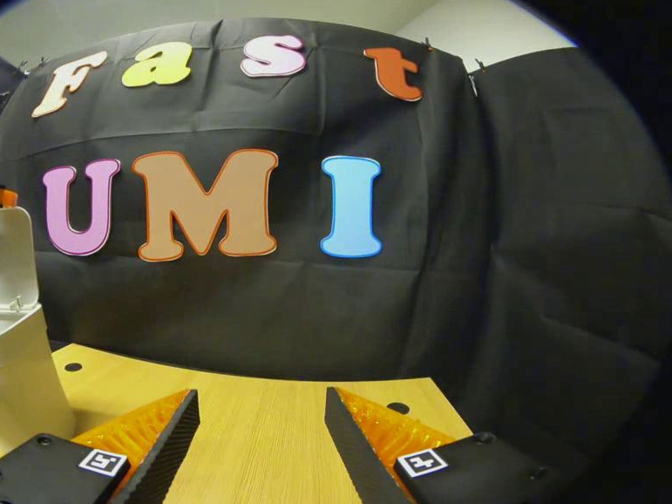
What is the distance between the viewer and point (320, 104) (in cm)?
69.7

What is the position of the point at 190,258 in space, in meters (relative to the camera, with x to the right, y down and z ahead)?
(-0.359, 0.011, 0.651)

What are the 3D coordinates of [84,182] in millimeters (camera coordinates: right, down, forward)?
(-676, -264, 558)

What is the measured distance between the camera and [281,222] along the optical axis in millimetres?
693

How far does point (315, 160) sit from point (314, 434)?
0.699 meters

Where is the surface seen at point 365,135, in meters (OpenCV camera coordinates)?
(0.098, -0.358, 0.727)

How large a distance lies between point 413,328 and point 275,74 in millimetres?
905

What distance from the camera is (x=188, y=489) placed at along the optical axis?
0.227 meters

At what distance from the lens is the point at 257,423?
0.451 metres

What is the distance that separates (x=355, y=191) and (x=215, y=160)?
36.0 cm

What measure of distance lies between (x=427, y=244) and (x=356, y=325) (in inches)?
12.48

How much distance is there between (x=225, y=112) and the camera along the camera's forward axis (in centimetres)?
65.0

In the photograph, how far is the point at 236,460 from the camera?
1.068 ft

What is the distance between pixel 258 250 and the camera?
0.686 m

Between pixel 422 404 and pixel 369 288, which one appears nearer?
pixel 422 404

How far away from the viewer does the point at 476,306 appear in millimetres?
826

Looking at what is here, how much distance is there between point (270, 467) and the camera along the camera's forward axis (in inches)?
12.76

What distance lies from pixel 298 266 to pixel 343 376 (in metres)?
0.384

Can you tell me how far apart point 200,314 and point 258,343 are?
0.179 m

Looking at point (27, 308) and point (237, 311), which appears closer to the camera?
point (27, 308)
